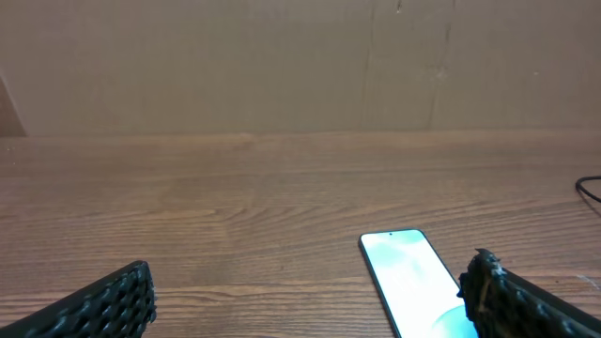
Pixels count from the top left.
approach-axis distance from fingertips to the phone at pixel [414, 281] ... 147 mm
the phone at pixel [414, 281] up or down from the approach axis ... down
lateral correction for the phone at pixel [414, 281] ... right
